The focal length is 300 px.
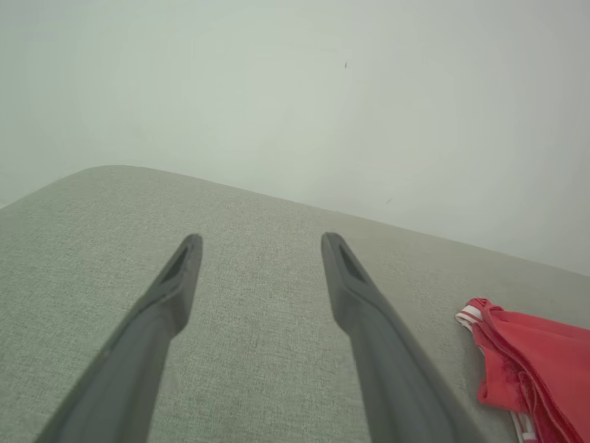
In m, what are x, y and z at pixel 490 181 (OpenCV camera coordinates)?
(0.435, -0.088, 0.715)

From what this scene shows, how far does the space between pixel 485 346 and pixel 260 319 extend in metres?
0.203

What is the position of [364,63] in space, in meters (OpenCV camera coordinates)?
(0.133, -0.305, 0.603)

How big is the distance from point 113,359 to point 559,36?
2.784 feet

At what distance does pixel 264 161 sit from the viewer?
0.671m

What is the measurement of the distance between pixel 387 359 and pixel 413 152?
68.2 centimetres

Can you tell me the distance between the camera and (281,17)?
564mm

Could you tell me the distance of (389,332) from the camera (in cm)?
7.0

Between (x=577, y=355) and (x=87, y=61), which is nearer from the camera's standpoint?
(x=577, y=355)

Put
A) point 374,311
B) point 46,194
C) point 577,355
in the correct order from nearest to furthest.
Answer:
point 374,311, point 577,355, point 46,194

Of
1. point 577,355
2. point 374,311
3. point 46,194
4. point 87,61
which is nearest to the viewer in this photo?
point 374,311

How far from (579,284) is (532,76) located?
0.401 metres

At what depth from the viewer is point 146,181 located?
44.6 cm

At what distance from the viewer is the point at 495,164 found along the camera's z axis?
2.293 ft

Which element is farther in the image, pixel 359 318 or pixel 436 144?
pixel 436 144

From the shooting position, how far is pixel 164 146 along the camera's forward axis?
645mm

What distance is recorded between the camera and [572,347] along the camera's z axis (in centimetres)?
27.6

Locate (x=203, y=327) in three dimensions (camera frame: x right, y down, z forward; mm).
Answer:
(-74, 86, 232)

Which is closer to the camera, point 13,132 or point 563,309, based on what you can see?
point 563,309

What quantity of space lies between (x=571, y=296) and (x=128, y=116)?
85.6 centimetres

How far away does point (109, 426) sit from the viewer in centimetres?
4.7

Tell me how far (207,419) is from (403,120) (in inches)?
25.29

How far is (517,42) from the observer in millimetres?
601
